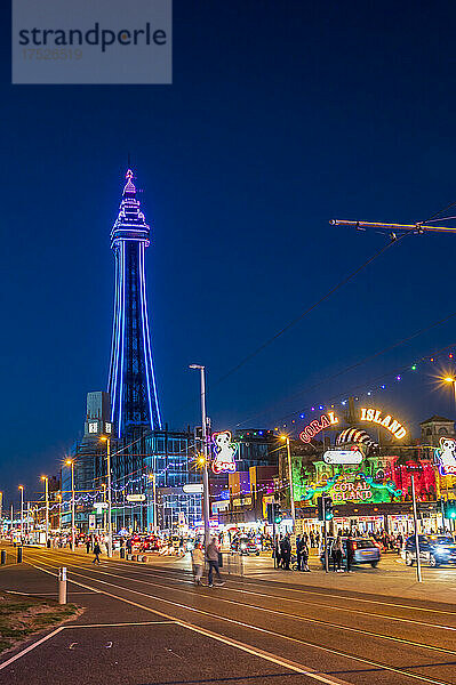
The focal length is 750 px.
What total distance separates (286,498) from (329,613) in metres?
61.5

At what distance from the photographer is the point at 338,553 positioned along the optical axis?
34406mm

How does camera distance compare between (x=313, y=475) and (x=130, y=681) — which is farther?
(x=313, y=475)

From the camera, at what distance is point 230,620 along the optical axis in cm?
1689

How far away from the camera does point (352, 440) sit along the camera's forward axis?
68.9m

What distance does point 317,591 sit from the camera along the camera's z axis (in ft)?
80.8

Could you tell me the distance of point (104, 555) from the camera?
7219 centimetres

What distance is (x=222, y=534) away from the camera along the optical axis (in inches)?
3088

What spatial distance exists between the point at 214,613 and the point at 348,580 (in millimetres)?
12297

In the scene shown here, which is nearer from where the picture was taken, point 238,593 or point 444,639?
point 444,639

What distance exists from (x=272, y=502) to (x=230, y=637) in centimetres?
3466

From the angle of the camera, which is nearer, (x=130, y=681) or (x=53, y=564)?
(x=130, y=681)

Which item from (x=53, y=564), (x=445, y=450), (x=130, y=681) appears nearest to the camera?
(x=130, y=681)

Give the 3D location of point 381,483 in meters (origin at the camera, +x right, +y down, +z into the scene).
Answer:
(13.98, 12.88, 68.12)

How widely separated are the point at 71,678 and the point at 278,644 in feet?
13.6

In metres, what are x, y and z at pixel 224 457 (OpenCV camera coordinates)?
(-0.18, 6.18, 40.19)

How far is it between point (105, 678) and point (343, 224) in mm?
11535

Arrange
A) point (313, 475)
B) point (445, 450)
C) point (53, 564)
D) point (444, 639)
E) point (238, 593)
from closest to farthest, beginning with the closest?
point (444, 639)
point (238, 593)
point (445, 450)
point (53, 564)
point (313, 475)

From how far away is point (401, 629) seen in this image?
14.7m

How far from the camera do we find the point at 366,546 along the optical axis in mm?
38156

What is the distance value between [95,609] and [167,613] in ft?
9.23

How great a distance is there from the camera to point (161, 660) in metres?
11.8

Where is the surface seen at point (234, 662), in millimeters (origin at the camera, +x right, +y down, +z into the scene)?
(105, 4919, 11453)
